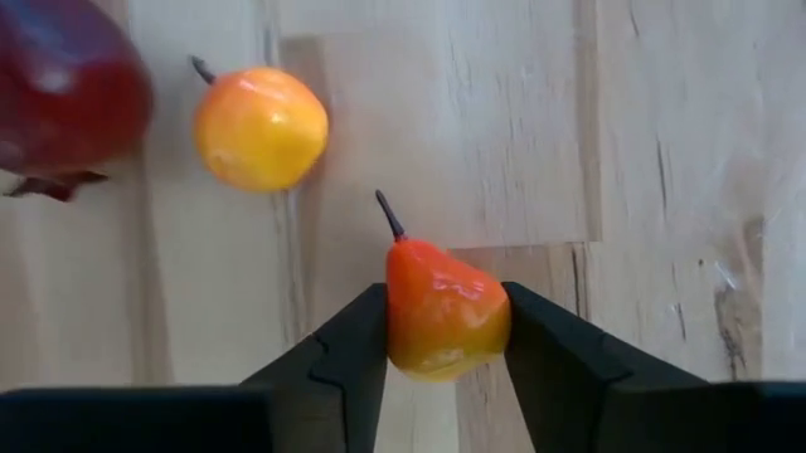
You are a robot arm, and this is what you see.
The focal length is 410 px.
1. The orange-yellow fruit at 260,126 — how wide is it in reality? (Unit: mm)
about 31 millimeters
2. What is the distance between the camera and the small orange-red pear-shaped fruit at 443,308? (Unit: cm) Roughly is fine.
about 9 centimeters
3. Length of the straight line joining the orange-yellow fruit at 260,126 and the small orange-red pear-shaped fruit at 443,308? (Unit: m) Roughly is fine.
about 0.06 meters
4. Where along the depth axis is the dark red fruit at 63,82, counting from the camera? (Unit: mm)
about 85 millimeters
